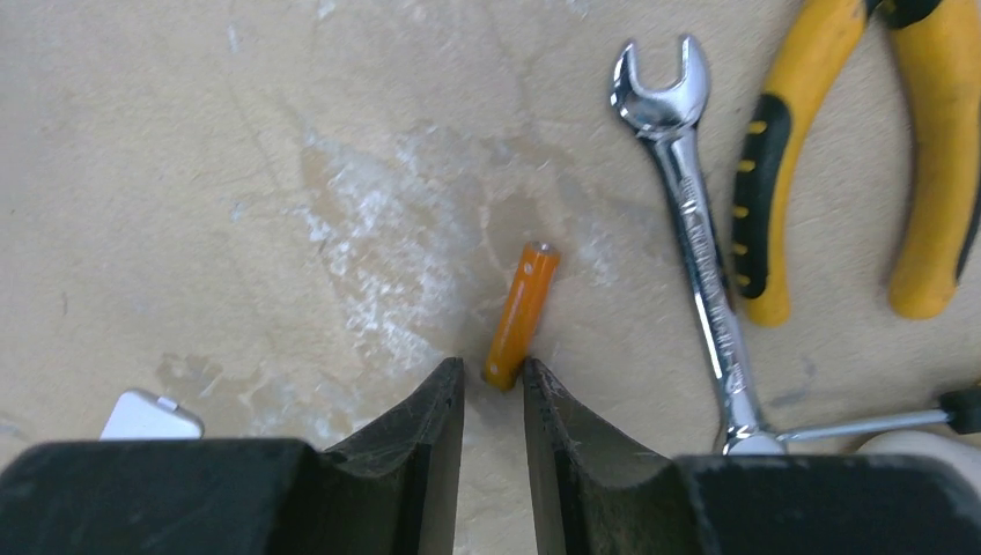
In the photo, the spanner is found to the right of the gripper.
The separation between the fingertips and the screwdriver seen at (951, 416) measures 13.1 centimeters.
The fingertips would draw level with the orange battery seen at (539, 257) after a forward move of 1.6 centimeters.
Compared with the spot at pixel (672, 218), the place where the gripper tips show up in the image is lower.
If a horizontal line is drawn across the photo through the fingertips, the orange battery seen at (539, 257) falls above it.
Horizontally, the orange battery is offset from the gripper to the right.
